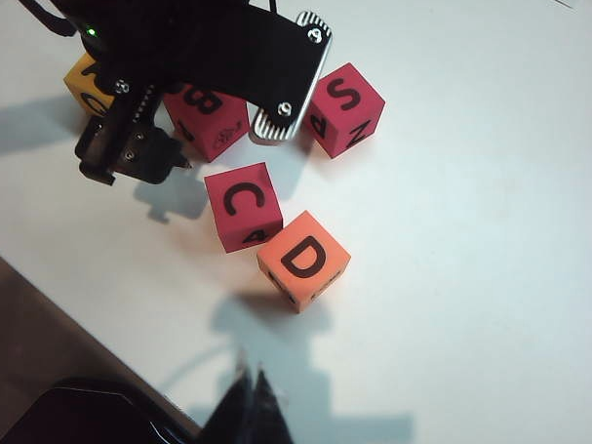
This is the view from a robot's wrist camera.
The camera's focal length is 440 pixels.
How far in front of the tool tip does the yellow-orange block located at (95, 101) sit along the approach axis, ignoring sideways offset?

Around 310 mm

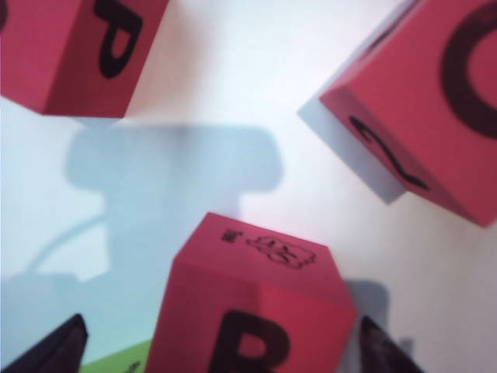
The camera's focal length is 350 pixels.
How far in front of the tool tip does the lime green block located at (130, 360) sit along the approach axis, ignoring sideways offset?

Around 26 mm

